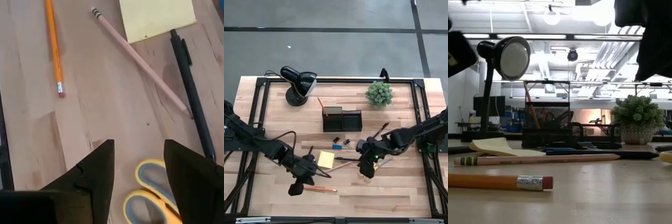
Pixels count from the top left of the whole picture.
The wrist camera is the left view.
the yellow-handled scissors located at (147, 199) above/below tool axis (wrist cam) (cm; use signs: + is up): -10.1
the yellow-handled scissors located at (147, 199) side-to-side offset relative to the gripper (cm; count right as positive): 1.5
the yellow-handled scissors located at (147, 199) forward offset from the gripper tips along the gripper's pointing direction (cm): 6.7
